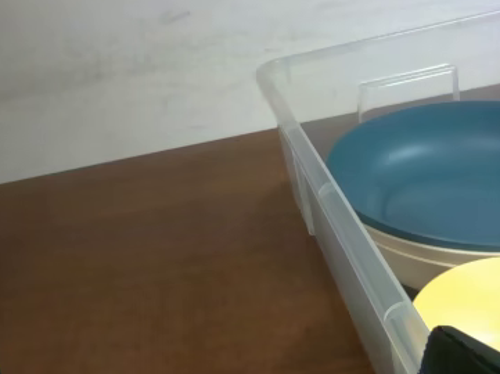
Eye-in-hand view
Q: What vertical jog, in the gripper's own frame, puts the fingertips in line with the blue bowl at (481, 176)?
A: down by 7.8cm
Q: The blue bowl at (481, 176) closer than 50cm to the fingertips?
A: yes
